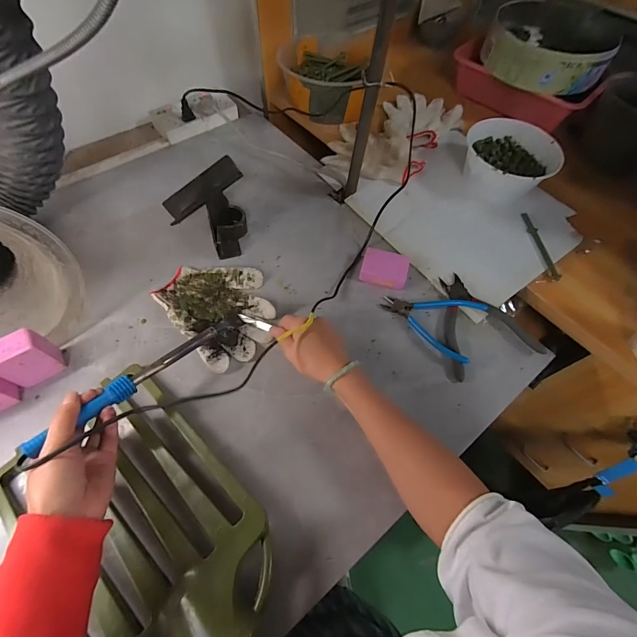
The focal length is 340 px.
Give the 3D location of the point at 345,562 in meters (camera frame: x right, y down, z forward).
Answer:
(0.030, 0.268, 0.369)

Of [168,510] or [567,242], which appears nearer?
[168,510]

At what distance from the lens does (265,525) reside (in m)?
0.349

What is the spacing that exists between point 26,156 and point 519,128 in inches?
33.69

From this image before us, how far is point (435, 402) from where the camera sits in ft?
1.533

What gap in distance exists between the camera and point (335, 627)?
0.434 meters

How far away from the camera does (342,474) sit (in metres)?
0.410

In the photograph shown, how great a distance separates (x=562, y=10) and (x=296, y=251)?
0.880 metres

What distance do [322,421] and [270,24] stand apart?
0.792 m

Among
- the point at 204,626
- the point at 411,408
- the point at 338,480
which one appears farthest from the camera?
the point at 411,408

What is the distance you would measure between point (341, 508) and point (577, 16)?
114.7 centimetres

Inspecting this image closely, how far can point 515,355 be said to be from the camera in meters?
0.494

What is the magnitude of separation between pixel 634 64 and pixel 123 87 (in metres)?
1.077

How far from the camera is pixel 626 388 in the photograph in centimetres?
51.7

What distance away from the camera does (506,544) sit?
27.8 cm

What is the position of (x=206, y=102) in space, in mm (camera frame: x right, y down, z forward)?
(-249, -478, 741)

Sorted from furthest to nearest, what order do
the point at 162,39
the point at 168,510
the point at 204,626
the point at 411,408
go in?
the point at 162,39
the point at 411,408
the point at 168,510
the point at 204,626

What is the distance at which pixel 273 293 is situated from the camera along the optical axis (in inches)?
21.20

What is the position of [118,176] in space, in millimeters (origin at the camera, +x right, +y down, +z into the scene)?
(-398, -282, 665)

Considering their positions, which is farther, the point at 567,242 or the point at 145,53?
the point at 145,53

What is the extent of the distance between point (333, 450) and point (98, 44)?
2.838ft

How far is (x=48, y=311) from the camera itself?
1.557 ft
